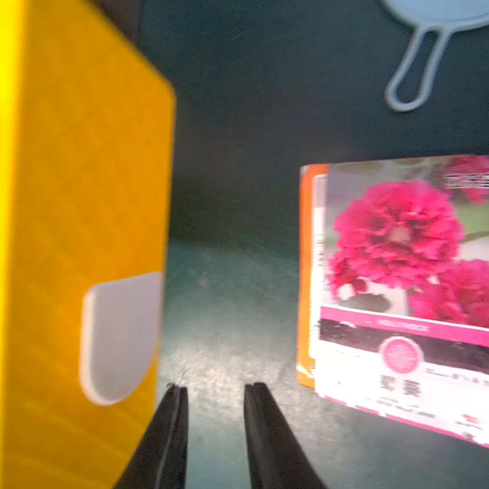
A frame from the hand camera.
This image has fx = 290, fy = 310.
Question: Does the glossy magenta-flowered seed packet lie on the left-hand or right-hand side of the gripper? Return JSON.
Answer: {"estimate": "right"}

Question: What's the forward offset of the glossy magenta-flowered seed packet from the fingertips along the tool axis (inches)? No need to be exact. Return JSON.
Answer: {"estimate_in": 4}

